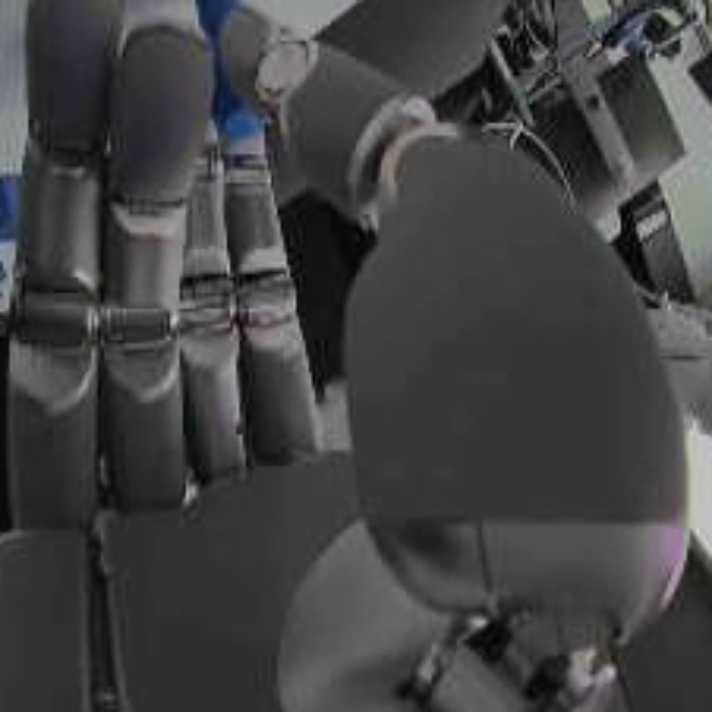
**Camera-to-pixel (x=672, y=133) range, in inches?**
39.6 inches

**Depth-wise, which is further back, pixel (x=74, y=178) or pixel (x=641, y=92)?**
Pixel (x=641, y=92)

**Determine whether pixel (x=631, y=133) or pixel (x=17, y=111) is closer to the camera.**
Pixel (x=17, y=111)

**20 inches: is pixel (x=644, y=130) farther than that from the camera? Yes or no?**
Yes

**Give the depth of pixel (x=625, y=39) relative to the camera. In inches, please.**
40.6 inches

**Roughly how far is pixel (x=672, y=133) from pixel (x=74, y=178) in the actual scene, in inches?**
57.8 inches

